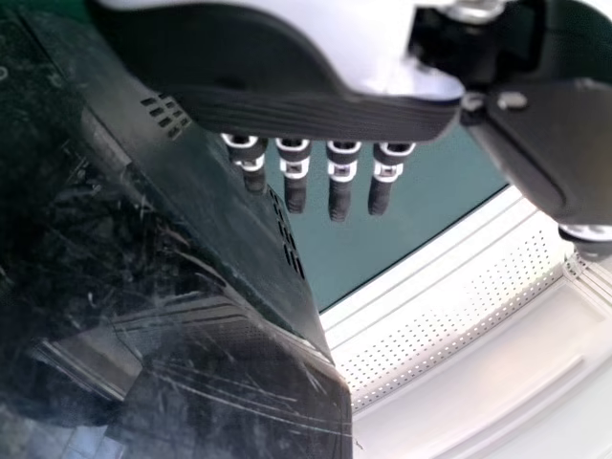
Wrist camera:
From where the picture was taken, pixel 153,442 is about 3.3 inches away.
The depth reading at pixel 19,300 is 2.8 inches.
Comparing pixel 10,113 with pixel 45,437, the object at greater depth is pixel 10,113.
